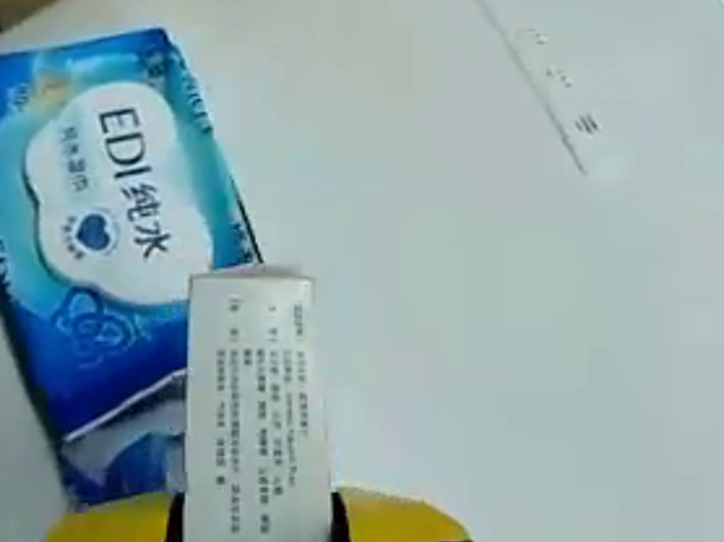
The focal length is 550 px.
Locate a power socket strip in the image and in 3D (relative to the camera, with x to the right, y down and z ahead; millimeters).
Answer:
(529, 42), at (145, -183, 411)

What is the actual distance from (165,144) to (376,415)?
0.168 metres

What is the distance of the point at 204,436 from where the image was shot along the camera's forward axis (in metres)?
0.095

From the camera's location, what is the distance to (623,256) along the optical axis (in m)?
0.380

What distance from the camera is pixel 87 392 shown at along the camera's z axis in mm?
189

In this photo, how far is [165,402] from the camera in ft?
0.650

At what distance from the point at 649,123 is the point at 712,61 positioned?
26.1 centimetres

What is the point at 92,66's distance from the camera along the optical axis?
22.8 centimetres

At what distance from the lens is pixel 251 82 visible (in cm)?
30.3

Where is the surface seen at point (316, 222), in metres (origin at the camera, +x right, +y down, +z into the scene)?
(-0.024, -0.026, 0.292)

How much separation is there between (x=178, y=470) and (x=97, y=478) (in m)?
0.037

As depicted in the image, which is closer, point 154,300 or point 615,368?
point 154,300

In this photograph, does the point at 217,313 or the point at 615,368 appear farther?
the point at 615,368

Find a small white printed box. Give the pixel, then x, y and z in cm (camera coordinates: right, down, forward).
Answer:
(256, 522), at (-1.7, 4.5, 8.9)

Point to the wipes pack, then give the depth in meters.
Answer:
(97, 246), 0.206 meters

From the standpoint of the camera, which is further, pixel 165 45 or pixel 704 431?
pixel 704 431

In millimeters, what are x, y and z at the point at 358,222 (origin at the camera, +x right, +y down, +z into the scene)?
(-2, -26, 301)

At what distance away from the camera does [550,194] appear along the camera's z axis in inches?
14.39

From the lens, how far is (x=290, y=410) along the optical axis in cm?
10.1

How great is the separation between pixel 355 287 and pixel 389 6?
21.3 cm
